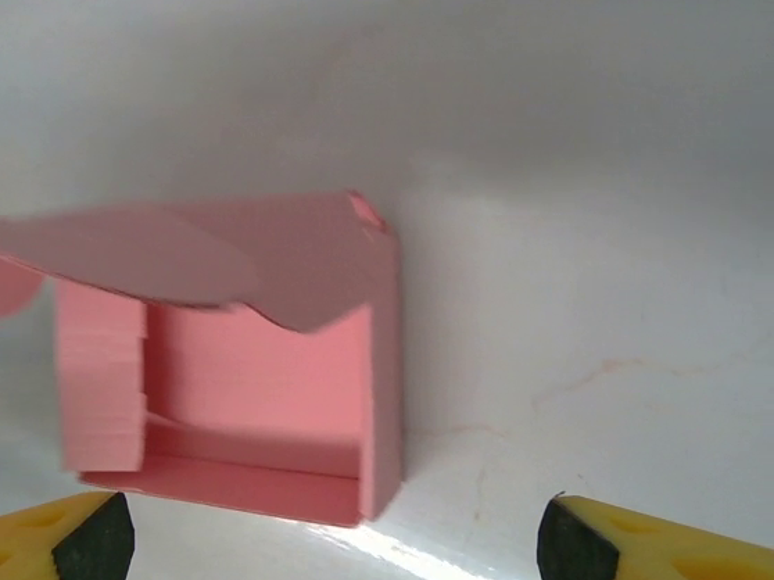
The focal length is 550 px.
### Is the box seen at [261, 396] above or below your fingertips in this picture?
above

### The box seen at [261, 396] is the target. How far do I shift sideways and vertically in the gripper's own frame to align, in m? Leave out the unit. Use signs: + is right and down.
-0.034, 0.072

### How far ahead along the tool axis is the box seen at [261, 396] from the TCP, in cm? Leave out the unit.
14.4

